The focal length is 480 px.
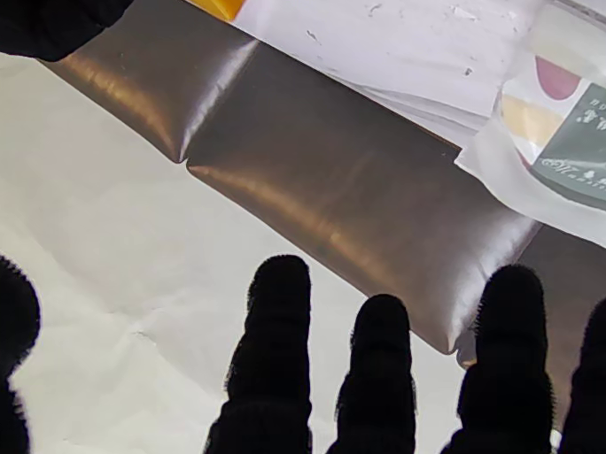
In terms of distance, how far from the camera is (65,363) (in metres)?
0.60

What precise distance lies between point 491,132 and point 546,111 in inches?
1.12

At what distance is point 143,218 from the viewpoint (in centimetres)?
61.1

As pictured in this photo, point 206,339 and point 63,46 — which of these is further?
point 206,339

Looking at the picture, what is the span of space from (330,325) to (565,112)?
1.227 ft

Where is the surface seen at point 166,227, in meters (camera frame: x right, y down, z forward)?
(-0.162, 0.002, 0.599)

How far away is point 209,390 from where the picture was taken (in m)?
0.55

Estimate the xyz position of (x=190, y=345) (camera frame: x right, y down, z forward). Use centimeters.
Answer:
(-12.7, 13.7, 56.4)

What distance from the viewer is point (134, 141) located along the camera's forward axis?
0.64 meters

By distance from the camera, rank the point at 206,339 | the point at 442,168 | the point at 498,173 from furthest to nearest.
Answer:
the point at 206,339
the point at 442,168
the point at 498,173

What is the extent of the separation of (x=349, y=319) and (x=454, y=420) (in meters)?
0.15

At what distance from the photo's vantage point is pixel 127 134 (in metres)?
0.64

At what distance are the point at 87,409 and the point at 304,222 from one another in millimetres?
342

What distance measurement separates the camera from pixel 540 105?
19.1 cm

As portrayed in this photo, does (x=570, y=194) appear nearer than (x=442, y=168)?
Yes

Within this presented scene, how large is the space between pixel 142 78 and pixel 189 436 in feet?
1.46

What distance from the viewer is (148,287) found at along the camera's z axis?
59.1 centimetres

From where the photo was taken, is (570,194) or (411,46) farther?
(411,46)

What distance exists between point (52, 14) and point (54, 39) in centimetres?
1.1

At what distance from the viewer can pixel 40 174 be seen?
0.67 m

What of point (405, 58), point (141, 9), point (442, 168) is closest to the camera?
point (405, 58)

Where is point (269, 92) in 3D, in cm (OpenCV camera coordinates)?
(-3.7, -15.9, 59.0)

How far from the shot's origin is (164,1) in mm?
668
